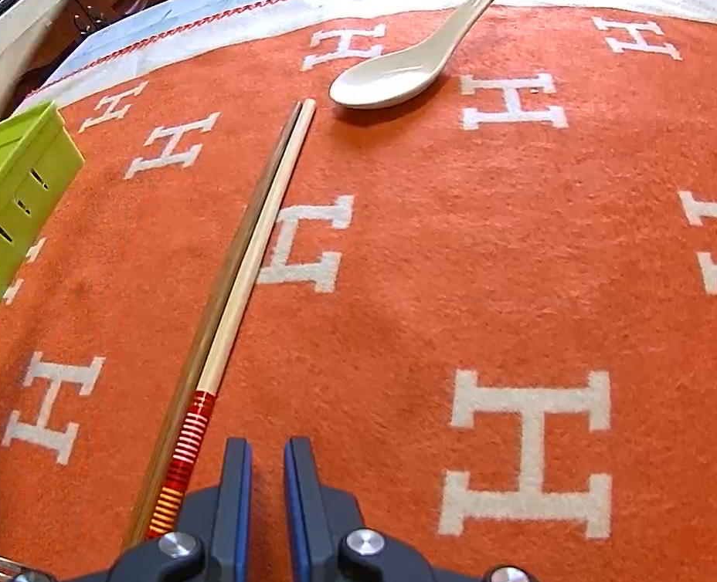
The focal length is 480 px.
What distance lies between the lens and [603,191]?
0.15 meters

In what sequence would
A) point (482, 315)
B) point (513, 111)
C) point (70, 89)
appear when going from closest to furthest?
point (482, 315), point (513, 111), point (70, 89)

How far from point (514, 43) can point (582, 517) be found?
22.2 cm

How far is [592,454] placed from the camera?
10.9cm

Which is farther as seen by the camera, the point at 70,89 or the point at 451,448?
the point at 70,89

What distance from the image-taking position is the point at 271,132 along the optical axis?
0.708 ft

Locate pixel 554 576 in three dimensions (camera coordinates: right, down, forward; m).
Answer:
(0.052, 0.067, 0.094)

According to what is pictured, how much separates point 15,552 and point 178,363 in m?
0.10

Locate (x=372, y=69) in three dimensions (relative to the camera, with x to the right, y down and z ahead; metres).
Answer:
(0.011, -0.107, 0.213)

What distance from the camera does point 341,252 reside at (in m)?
0.16

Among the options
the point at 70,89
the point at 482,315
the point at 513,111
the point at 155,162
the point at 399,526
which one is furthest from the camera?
the point at 70,89

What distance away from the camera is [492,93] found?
0.647 ft

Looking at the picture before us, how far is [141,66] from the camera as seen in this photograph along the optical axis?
1.047 ft

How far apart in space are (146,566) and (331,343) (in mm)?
90

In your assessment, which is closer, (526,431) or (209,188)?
(526,431)

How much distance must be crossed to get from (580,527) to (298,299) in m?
0.11

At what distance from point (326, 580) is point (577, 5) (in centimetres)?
31.9

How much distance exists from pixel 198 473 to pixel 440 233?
110 millimetres

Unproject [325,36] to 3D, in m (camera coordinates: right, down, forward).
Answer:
(-0.013, -0.157, 0.261)

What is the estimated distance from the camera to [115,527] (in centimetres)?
12.1

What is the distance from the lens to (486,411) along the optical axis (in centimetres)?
12.3

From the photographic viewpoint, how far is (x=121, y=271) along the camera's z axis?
18.7 cm

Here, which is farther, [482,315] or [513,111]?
[513,111]
